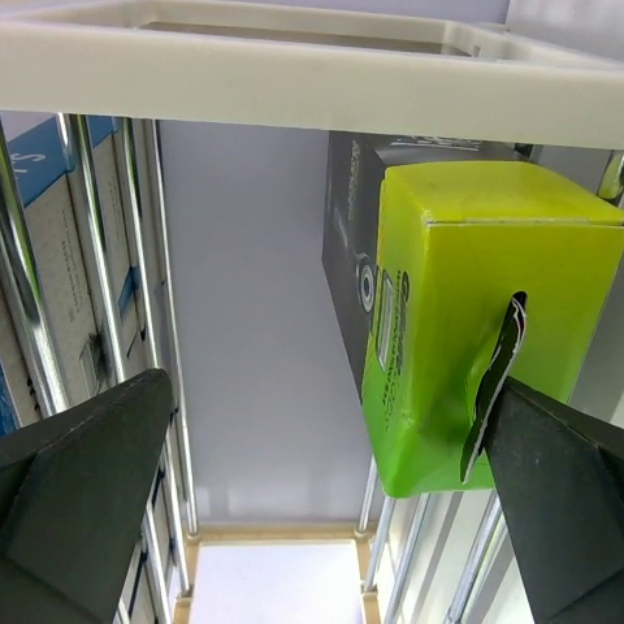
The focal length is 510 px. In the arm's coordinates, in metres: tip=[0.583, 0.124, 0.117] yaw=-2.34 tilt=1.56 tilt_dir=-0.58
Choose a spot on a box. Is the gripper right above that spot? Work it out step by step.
Box: at (473, 234)
Spot straight below the gripper: (314, 374)
Gap right in the image ≈ 0.048 m
Gap up in the image ≈ 0.015 m
Image right, in the arm's axes = (cos(yaw), sin(yaw)) = (cos(-2.34), sin(-2.34)) = (-0.696, -0.718)
Image up, in the arm's axes = (-sin(yaw), cos(yaw)) = (0.718, -0.696)
Move = gap right · image right + gap up · image up = 0.048 · (-0.696, -0.718) + 0.015 · (0.718, -0.696) = (-0.023, -0.045) m
New position = tip + move = (0.583, 0.124) + (-0.023, -0.045) = (0.560, 0.079) m
Distance to move = √((-0.023)² + (-0.045)²) = 0.051 m
Lined up (within 0.02 m)? 0.051 ≥ 0.02, so no
